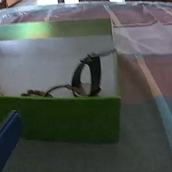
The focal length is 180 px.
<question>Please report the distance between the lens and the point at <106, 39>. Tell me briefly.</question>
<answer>Roughly 33.2 centimeters.</answer>
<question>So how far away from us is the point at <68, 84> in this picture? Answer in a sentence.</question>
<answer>It's roughly 28.0 centimeters from the lens.</answer>
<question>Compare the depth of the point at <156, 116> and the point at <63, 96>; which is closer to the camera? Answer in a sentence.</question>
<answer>The point at <156, 116> is closer to the camera.</answer>
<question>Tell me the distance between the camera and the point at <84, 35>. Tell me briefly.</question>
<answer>Somewhere near 33.5 centimeters.</answer>
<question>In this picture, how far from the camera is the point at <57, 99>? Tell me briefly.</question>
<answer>16.3 centimeters or so.</answer>
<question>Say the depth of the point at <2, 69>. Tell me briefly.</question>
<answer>Looks like 33.8 centimeters.</answer>
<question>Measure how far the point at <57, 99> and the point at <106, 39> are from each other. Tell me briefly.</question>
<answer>Best guess: 20.5 centimeters.</answer>
